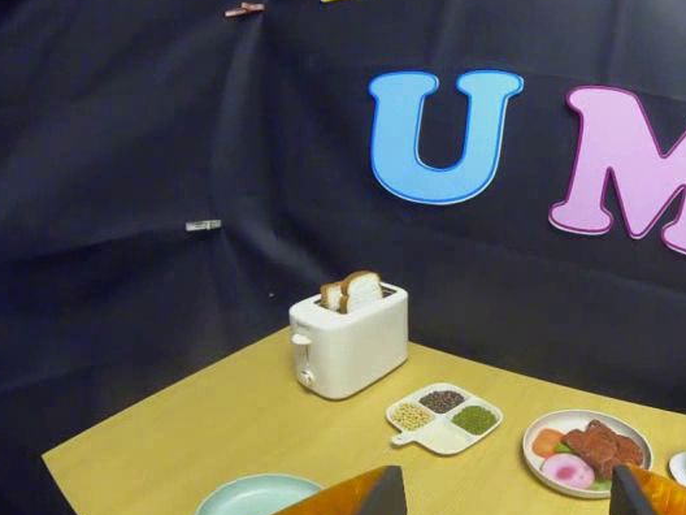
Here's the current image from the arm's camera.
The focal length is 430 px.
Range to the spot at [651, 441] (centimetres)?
~48.9 centimetres.
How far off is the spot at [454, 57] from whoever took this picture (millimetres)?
~692 millimetres.
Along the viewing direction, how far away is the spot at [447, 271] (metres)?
~0.808 metres.
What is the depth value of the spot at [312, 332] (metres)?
~0.700 metres.
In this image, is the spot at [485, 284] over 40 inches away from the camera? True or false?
False.
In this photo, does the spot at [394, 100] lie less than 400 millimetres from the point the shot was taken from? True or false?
False.
